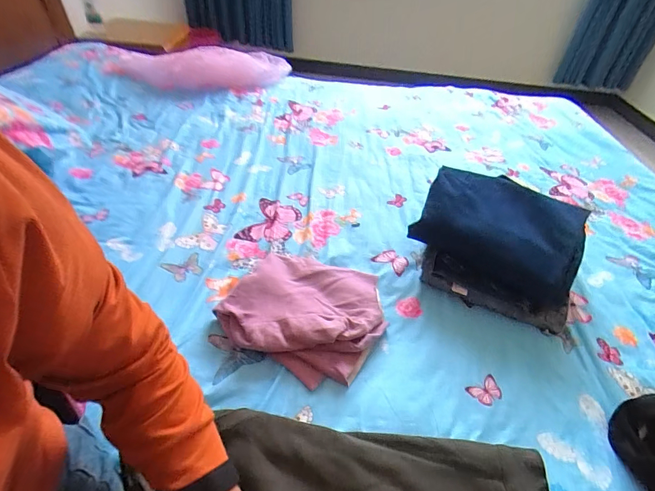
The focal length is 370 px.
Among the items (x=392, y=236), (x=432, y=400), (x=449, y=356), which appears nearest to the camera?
(x=432, y=400)

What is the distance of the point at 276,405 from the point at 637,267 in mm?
860

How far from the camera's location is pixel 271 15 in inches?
92.58

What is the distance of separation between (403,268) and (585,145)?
3.526ft

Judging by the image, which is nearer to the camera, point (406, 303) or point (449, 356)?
point (449, 356)

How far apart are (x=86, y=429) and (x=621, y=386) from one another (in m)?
0.766

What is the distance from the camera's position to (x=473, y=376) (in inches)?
22.22

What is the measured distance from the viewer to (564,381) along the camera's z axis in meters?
0.568

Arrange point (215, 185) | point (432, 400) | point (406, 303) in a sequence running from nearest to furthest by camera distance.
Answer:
point (432, 400) < point (406, 303) < point (215, 185)

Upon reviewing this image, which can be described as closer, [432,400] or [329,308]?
[432,400]

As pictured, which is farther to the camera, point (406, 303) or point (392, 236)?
point (392, 236)

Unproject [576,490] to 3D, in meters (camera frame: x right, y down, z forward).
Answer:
(0.320, 0.314, 0.446)

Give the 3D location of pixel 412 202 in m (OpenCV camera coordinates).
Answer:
(0.218, -0.110, 0.936)

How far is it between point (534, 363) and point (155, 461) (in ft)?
1.861

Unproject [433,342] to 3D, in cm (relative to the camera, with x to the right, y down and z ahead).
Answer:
(17.9, 16.5, 60.7)

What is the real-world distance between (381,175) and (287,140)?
34.8 centimetres

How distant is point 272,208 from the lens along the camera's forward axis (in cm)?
89.2

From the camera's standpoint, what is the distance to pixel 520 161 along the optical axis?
1.182 meters

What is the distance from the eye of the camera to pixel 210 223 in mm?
837

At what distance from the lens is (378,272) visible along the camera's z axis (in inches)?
28.94

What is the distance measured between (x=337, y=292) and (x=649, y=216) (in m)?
0.967

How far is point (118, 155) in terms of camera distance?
1.056 metres

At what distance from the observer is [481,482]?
1.404 ft
